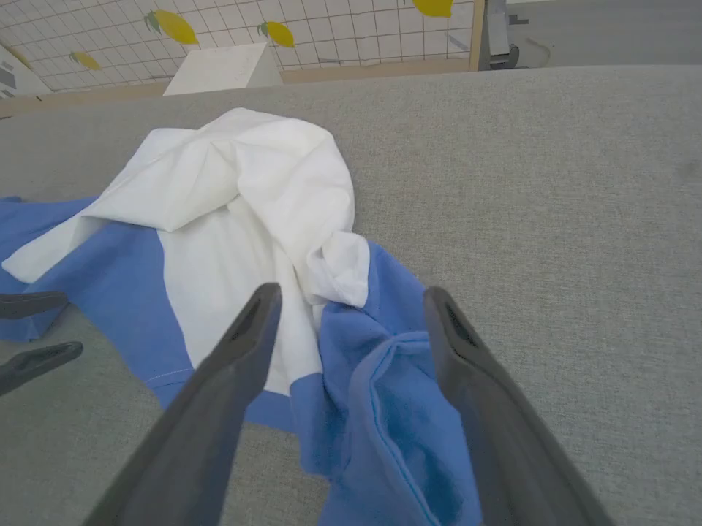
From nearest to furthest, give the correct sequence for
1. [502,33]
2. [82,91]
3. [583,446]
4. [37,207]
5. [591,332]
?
[583,446], [591,332], [37,207], [502,33], [82,91]

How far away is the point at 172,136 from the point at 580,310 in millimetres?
342

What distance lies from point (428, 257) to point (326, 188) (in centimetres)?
8.0

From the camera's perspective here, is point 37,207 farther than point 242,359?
Yes

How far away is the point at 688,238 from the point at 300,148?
9.94 inches

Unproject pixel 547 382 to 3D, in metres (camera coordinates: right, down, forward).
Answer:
(0.102, 0.062, 0.190)

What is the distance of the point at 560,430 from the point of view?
0.180m

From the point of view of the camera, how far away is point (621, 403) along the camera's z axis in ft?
0.596

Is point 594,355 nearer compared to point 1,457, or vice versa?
point 594,355

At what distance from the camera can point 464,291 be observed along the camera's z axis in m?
0.220

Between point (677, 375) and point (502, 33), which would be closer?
point (677, 375)

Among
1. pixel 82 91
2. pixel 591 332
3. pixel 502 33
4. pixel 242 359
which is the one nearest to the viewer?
pixel 242 359

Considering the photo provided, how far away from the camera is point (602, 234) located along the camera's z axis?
0.225 metres

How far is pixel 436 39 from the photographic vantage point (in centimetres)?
76.2

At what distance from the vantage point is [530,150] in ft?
0.879

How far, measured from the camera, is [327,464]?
16.6cm

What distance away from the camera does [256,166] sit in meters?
0.244

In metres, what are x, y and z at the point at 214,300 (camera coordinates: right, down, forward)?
(-0.092, 0.026, 0.241)

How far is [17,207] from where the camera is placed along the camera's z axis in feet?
1.103

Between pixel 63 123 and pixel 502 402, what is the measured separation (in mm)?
564

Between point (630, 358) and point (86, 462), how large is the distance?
324 mm

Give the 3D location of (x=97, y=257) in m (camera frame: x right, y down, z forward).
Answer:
(-0.189, -0.004, 0.260)

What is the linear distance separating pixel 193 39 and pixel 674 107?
959 millimetres
